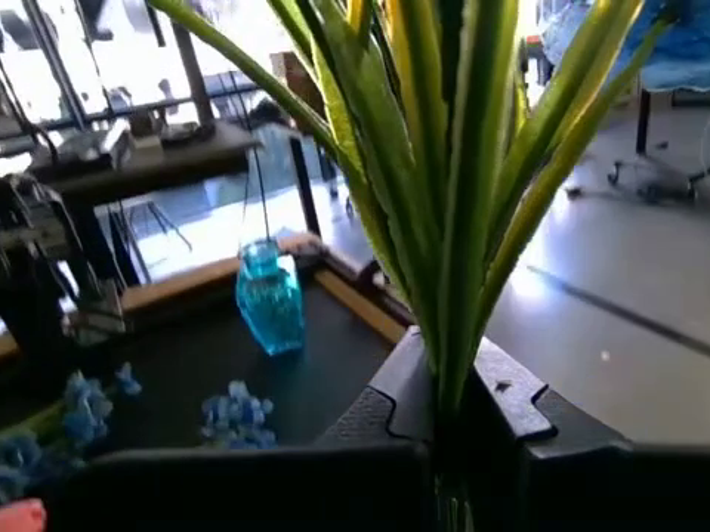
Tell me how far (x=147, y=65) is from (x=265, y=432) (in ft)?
10.844

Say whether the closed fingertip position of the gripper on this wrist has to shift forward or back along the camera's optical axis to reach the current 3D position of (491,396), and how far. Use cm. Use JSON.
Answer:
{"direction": "back", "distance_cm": 3.6}

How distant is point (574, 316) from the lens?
2.228m

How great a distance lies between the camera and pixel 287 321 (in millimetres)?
573

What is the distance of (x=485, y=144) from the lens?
7.0 centimetres

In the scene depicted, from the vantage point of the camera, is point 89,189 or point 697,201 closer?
point 89,189

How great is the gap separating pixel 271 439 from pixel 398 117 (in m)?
0.403

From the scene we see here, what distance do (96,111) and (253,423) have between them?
330.8 centimetres

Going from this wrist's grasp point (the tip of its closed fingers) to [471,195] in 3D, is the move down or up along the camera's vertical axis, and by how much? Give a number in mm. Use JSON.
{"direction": "up", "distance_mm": 29}

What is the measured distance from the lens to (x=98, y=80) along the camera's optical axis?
3.094 meters

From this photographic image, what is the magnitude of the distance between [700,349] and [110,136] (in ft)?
7.263

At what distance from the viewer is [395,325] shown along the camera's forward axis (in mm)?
603

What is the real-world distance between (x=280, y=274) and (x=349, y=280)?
0.184 metres

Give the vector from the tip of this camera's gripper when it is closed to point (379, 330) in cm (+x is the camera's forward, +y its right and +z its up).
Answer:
(49.5, 1.0, -6.1)

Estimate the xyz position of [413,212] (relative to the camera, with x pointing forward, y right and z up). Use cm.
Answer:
(8.1, 1.0, 0.9)

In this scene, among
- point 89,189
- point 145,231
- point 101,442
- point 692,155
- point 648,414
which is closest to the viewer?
point 101,442

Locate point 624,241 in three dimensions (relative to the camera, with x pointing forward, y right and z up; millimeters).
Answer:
(2809, 1656, 150)

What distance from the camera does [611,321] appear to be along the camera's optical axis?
215.6 centimetres

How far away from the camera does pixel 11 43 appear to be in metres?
2.858

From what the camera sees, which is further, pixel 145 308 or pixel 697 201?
pixel 697 201

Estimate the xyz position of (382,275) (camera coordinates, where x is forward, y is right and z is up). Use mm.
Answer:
(687, 41, -14)

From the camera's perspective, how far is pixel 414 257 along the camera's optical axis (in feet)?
0.271

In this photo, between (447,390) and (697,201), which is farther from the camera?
(697,201)

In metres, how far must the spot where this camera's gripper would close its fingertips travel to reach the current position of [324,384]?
0.435

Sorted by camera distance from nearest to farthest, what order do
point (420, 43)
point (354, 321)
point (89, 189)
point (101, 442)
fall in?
point (420, 43) → point (101, 442) → point (354, 321) → point (89, 189)

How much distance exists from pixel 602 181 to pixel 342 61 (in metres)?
4.253

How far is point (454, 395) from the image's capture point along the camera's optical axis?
8.6 cm
